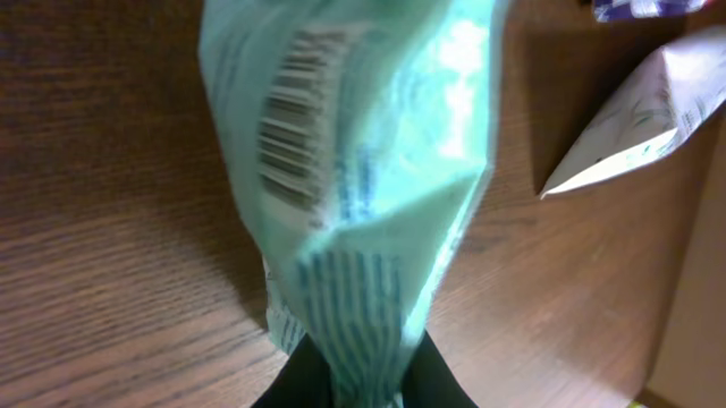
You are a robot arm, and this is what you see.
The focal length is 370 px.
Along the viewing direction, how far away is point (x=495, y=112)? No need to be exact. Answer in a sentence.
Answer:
In this image, the depth of point (x=495, y=112) is roughly 7 inches.
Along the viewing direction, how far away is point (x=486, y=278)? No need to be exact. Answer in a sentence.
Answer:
In this image, the depth of point (x=486, y=278) is roughly 9 inches.
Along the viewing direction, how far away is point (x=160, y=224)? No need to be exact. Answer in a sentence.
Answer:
In this image, the depth of point (x=160, y=224) is roughly 4 inches.
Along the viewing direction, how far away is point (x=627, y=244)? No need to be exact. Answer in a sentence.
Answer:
In this image, the depth of point (x=627, y=244) is roughly 14 inches.
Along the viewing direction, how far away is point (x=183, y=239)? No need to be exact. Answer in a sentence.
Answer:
In this image, the depth of point (x=183, y=239) is roughly 5 inches.
